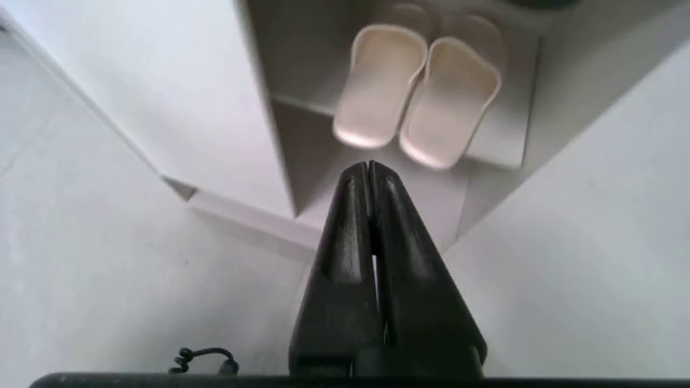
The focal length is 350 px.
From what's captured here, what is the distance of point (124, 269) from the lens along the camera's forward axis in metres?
0.739

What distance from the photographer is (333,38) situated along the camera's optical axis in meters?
0.476

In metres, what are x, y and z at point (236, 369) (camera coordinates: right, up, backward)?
(-0.199, -0.338, -0.665)

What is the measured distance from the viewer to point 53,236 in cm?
77.0

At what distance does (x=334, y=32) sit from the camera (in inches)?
18.88

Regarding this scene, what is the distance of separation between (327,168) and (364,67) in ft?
0.897

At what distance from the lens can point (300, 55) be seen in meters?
0.466

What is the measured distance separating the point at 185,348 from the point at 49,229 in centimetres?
42.1

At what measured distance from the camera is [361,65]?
434 millimetres

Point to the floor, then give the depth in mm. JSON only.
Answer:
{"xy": [86, 269], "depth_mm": 743}

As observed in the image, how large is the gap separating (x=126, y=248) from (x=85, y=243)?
0.096 m

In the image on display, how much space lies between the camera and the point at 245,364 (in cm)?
66.7

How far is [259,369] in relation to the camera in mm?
661

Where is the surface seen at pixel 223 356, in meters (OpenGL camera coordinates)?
(-0.230, -0.323, -0.686)
